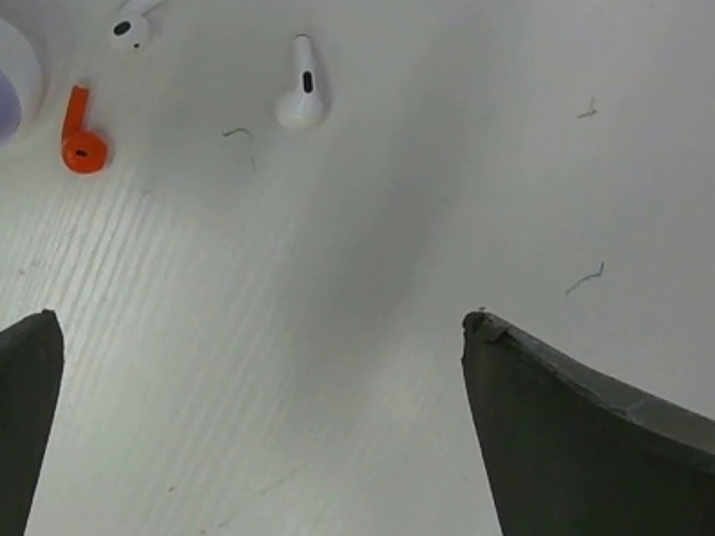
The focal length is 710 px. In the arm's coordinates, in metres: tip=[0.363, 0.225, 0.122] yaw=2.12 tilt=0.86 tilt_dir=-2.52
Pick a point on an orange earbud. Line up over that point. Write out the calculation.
Orange earbud: pixel (82, 149)
Going straight down, the gripper lands at: (288, 282)
Error right in the image ≈ -0.073 m
Error up in the image ≈ 0.048 m
Image right, in the arm's axes = (cos(yaw), sin(yaw)) = (cos(2.12), sin(2.12)) = (-0.522, 0.853)
Image up, in the arm's axes = (-sin(yaw), cos(yaw)) = (-0.853, -0.522)
Move = error right × image right + error up × image up = -0.073 × (-0.522, 0.853) + 0.048 × (-0.853, -0.522) = (-0.003, -0.087) m
New position = tip + move = (0.363, 0.225) + (-0.003, -0.087) = (0.360, 0.138) m
Length of the move = √((-0.003)² + (-0.087)²) = 0.087 m
Already lined up (within 0.02 m)? 0.087 ≥ 0.02, so no
